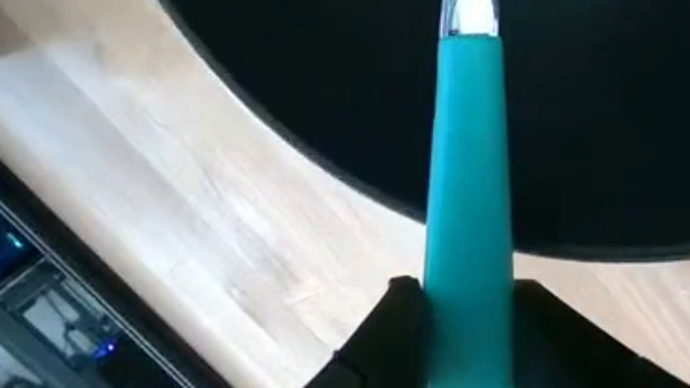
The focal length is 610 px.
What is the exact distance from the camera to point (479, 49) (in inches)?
3.70

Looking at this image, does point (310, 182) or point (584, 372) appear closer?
point (584, 372)

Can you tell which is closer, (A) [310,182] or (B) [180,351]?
(A) [310,182]

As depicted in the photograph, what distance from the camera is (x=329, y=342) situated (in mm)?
352

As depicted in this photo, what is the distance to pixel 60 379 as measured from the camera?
243.7 cm

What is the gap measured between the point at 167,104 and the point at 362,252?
0.383 feet

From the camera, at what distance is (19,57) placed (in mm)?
354

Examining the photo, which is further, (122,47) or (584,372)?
(122,47)

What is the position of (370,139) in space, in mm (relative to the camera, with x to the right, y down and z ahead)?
(5, -11, 122)

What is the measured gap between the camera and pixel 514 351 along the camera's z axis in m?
0.089

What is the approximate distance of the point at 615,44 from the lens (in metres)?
0.116

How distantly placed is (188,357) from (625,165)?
43.4cm

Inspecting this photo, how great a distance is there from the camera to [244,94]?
0.127 m

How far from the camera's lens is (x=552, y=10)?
0.125 meters

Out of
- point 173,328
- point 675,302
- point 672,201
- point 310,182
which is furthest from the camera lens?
point 173,328

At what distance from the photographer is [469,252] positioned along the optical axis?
0.094m

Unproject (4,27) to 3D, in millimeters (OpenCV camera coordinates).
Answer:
(-179, -88, 343)

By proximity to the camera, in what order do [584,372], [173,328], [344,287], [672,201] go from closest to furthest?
1. [584,372]
2. [672,201]
3. [344,287]
4. [173,328]

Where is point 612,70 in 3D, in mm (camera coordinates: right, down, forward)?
(52, -24, 114)

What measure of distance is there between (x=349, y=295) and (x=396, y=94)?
0.650 ft

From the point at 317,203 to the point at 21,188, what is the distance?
285 millimetres

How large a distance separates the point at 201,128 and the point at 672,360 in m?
0.227
